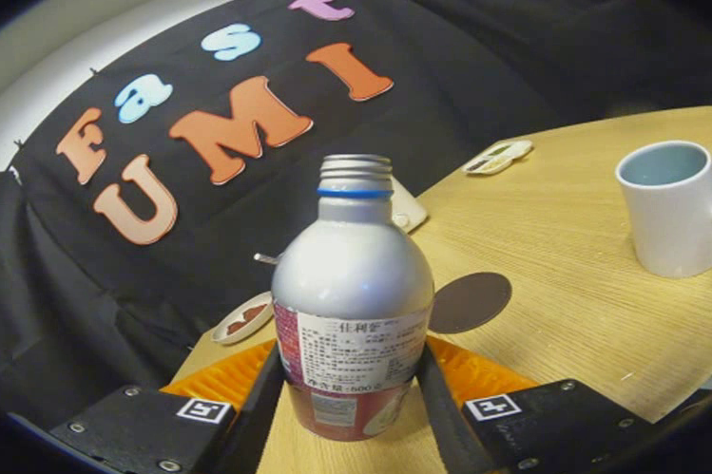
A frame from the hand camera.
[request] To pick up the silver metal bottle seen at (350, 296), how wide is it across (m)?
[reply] My estimate is 0.058 m.
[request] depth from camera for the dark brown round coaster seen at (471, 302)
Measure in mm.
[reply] Around 269 mm.
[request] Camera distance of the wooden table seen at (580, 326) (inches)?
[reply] Approximately 6.0 in.
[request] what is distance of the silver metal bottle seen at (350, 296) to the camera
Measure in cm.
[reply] 9.7 cm or so.
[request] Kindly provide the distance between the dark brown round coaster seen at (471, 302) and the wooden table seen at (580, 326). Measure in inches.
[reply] My estimate is 4.8 in.
